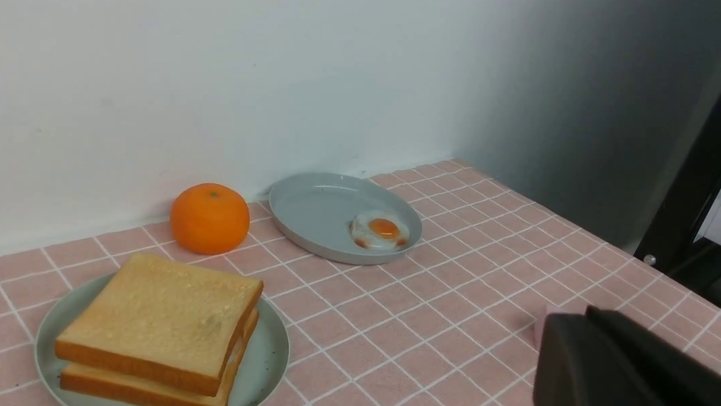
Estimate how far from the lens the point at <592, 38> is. Roughly 1.143 m
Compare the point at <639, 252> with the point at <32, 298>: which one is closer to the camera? The point at <32, 298>
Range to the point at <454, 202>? Roughly 0.860 m
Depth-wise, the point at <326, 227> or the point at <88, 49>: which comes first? The point at <88, 49>
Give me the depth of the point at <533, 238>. Roughly 0.817 m
